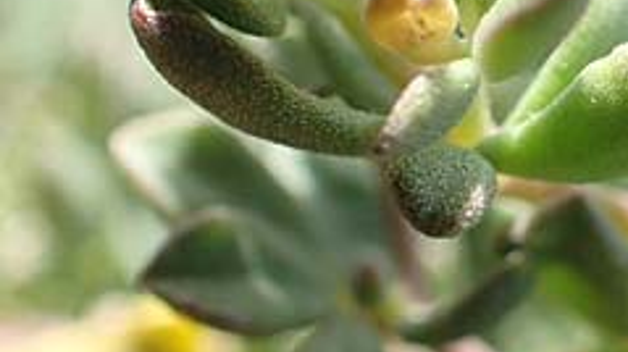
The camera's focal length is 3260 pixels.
Operator: depth check: the green leaf at pixel x=261, y=190 vs the flower bud at pixel x=416, y=17, which is farther
Answer in a sentence.
Robot: The farther one is the green leaf.
Operator: Can you estimate how long the green leaf at pixel x=261, y=190 is? (in inches) Tell me briefly.
Robot: Best guess, 0.6 in.
Operator: Between the flower bud at pixel x=416, y=17 and the green leaf at pixel x=261, y=190, what's the distance? (in inches) Tell me briefly.
Robot: Looks like 1.3 in.
